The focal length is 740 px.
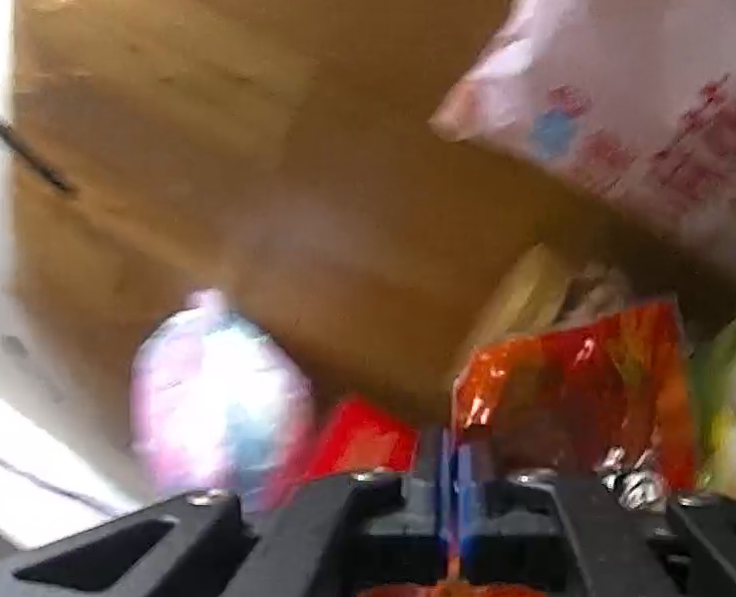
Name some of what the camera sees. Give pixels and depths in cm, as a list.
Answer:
- pale packet (220, 384): 49.5 cm

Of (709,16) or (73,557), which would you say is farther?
(709,16)

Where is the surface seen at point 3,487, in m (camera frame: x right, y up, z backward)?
(-0.457, -0.237, -0.829)

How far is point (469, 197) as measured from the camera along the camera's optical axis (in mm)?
411

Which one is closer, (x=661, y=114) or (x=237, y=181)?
(x=661, y=114)

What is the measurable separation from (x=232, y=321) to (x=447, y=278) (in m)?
0.166

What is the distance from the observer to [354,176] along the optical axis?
0.436 m

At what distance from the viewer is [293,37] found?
1.260 feet

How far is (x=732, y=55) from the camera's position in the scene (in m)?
0.224

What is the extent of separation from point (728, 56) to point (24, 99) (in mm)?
495

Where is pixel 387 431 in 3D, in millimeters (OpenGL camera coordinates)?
(13, -92, -512)

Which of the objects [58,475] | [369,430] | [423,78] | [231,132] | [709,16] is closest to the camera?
[709,16]

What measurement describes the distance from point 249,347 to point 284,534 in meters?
0.440

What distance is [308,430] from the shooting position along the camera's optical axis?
0.516 metres

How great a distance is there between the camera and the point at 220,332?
0.521 metres

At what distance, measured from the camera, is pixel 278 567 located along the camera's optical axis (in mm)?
74

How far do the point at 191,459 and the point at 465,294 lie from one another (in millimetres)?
210

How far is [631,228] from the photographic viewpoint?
37.3 cm
